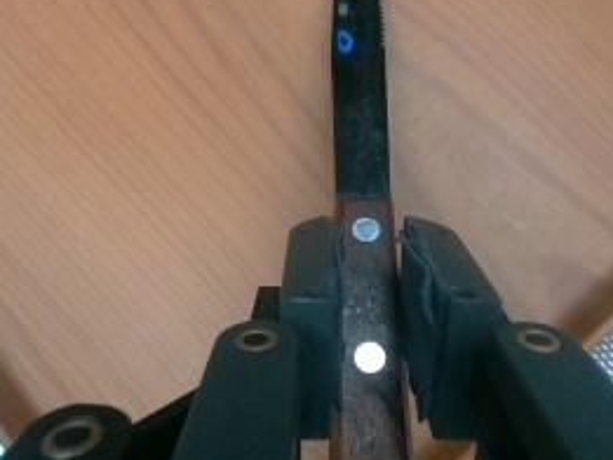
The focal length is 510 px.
Operator: From this vantage point, how far off is the tray located at (69, 144), in cm? Just the number.
Robot: 16.0
Operator: Using depth, how far is the spot at pixel (590, 299) from the tray located at (69, 144), in cm? Just the number.
Robot: 15.9
Operator: does the camera sit more than 20 cm from the spot at pixel (238, 134)
Robot: no
Operator: Is the spot at pixel (590, 299) or is the spot at pixel (43, 184) the farther one from the camera?
Robot: spot at pixel (43, 184)
Operator: Does the spot at pixel (306, 88) fall at a range of less than 25 cm from the camera?
Robot: yes
Operator: Is the spot at pixel (468, 306) located more distant from the camera compared to the spot at pixel (590, 127)?
Robot: no
Operator: I'd like the distance from the camera to the spot at pixel (22, 418). Use cm. Just the number.
Robot: 14.1
